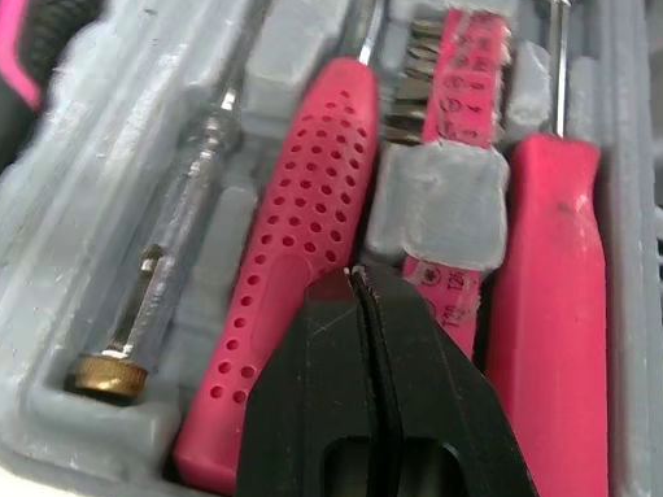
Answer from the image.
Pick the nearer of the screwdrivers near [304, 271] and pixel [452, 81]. The screwdrivers near [304, 271]
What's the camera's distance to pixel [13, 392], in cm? 8.3 cm
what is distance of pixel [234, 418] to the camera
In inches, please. 3.4 in
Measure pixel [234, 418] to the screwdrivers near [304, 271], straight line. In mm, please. 31 mm
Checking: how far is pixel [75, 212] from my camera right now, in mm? 103 mm
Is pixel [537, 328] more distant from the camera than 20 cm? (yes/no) No
